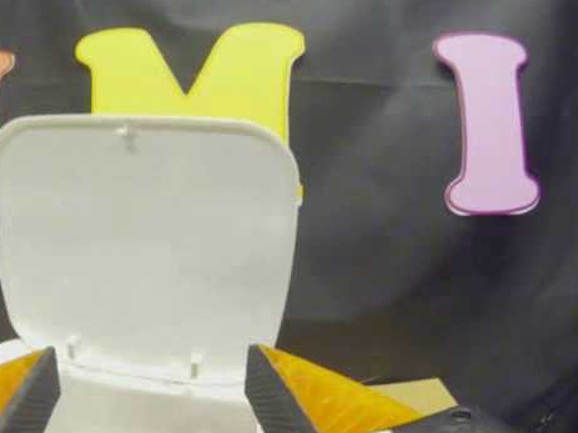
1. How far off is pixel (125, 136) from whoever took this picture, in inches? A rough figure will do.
About 8in.
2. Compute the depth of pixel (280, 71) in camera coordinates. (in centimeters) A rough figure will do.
Depth: 52cm.
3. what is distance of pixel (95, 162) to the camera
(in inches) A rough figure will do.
Its depth is about 8in.
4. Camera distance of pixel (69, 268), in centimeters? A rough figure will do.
Its depth is about 22cm.
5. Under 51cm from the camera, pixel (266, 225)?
yes
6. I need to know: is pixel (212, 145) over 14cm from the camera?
yes
